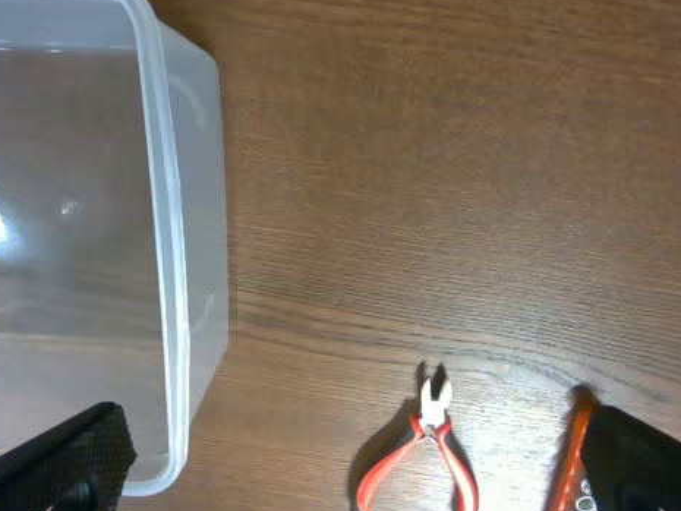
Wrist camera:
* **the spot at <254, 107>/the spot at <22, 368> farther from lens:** The spot at <22, 368>.
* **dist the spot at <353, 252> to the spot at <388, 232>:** 2.2 cm.
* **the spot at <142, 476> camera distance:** 18.8 cm.
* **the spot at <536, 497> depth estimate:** 29.2 cm.
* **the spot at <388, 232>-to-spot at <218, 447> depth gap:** 4.5 cm.
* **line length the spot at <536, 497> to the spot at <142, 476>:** 23.5 cm.
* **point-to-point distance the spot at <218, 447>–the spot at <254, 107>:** 20.5 cm.
